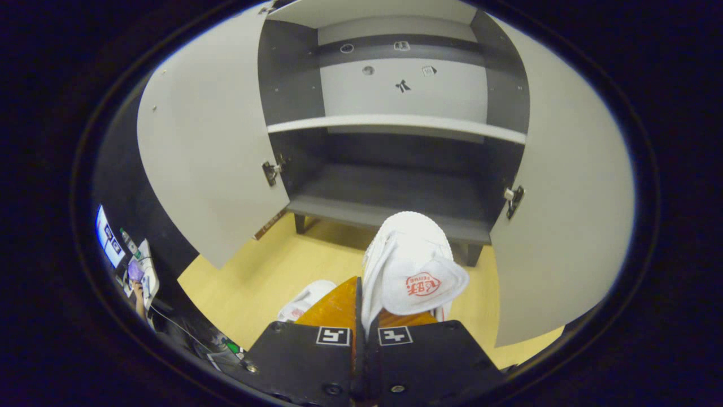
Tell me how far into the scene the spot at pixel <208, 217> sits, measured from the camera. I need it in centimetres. 22.2
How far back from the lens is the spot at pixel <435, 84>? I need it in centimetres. 36.0
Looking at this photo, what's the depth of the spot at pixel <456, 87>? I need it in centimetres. 34.3
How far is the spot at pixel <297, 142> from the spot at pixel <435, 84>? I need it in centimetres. 41.7
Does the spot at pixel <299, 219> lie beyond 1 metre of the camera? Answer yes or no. no
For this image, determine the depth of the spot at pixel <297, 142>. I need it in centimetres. 41.7
